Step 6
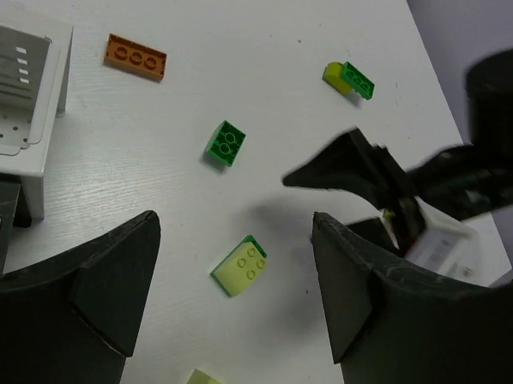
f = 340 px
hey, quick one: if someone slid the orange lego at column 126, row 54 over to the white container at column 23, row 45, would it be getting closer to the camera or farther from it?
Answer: Closer.
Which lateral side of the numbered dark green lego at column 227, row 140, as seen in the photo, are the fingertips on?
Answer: Right.
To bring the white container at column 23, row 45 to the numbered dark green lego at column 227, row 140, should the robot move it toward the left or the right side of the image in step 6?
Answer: Right.
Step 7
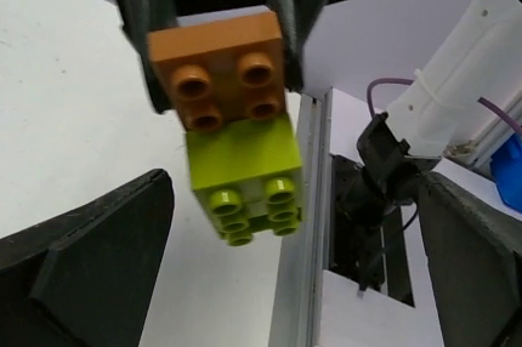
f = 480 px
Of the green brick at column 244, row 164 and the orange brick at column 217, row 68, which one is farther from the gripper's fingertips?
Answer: The orange brick.
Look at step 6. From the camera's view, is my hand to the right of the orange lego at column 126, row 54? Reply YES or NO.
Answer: YES.
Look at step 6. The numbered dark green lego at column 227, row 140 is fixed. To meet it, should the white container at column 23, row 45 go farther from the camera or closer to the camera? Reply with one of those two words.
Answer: Farther.
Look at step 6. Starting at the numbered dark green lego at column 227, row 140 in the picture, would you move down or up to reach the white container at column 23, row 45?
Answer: Up.
